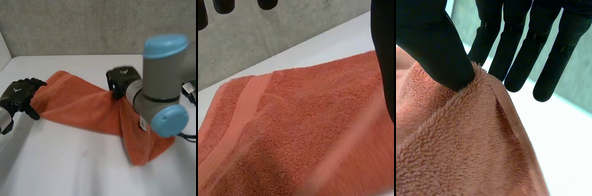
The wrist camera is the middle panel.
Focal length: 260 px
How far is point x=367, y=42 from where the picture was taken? Close to 50.5 cm.
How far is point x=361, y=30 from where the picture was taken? Close to 61.5 cm.
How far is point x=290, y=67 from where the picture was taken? Close to 52.7 cm.
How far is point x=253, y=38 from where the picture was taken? Close to 66.9 cm.
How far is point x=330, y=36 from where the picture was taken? Close to 68.0 cm.
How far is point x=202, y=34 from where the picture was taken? Close to 60.3 cm.
